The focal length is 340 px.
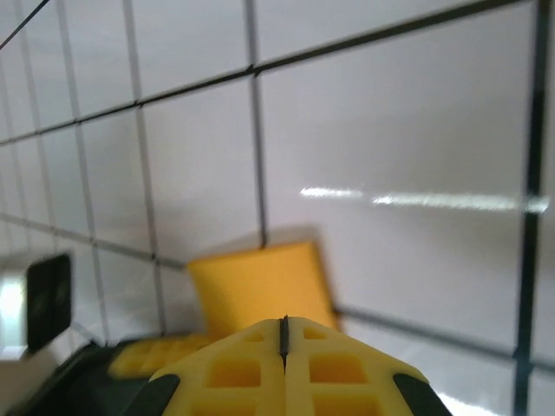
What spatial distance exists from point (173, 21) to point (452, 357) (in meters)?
0.20

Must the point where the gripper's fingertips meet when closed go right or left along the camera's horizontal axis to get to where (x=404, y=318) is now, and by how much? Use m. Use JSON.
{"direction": "right", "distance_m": 0.043}

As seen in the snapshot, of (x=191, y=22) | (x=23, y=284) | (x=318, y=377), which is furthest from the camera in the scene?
(x=191, y=22)

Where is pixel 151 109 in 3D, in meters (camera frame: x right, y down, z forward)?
(-0.075, -0.061, 0.203)

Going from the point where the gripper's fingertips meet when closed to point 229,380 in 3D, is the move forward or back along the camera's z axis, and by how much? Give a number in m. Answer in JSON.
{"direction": "back", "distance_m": 0.021}

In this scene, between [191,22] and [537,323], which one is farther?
[191,22]

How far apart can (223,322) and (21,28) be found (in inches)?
13.68

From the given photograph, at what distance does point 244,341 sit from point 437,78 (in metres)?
0.09

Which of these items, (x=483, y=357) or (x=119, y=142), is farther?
(x=119, y=142)

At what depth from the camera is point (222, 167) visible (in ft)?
0.56

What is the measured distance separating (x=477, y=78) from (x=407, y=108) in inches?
0.81

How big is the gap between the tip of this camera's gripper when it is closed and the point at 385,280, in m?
0.05

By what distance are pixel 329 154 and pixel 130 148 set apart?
0.15 m

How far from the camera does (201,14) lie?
163mm

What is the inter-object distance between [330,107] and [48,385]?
0.18 metres

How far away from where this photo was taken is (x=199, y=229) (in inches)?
7.48

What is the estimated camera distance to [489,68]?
0.09 meters

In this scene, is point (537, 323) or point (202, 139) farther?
point (202, 139)

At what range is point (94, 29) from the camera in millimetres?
232

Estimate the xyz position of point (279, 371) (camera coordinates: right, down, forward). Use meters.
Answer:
(0.000, 0.030, 0.064)

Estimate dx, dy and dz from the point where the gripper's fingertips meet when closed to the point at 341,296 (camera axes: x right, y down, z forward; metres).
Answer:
(0.023, -0.001, 0.043)

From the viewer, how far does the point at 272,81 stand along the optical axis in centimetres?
14.2

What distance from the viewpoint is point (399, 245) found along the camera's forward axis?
11.7 cm

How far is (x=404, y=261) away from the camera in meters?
0.12

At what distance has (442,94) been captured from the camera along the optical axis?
0.10 metres

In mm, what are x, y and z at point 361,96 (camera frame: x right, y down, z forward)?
(29, -40, 118)

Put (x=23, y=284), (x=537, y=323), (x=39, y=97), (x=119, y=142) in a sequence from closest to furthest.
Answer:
(x=537, y=323)
(x=23, y=284)
(x=119, y=142)
(x=39, y=97)
